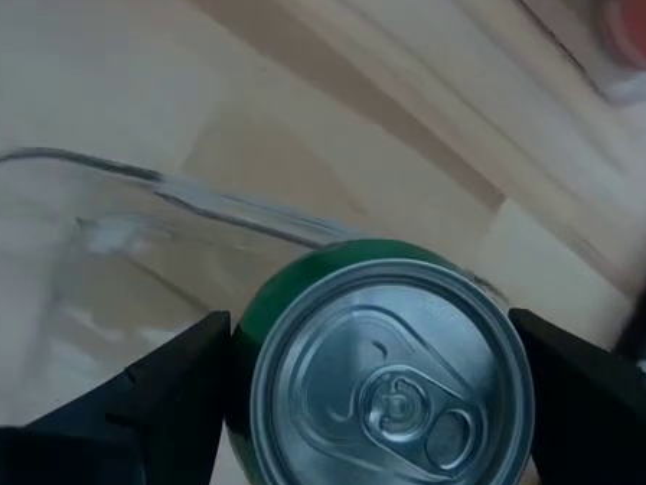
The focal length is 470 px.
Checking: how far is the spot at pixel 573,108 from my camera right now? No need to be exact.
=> Its depth is about 0.28 m.
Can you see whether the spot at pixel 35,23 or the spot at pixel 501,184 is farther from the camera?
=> The spot at pixel 501,184 is more distant.
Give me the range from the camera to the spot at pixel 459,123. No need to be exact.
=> It's roughly 0.26 m from the lens.
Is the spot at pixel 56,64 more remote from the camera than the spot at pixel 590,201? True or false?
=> False
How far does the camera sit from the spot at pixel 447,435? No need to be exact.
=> Maybe 0.08 m.
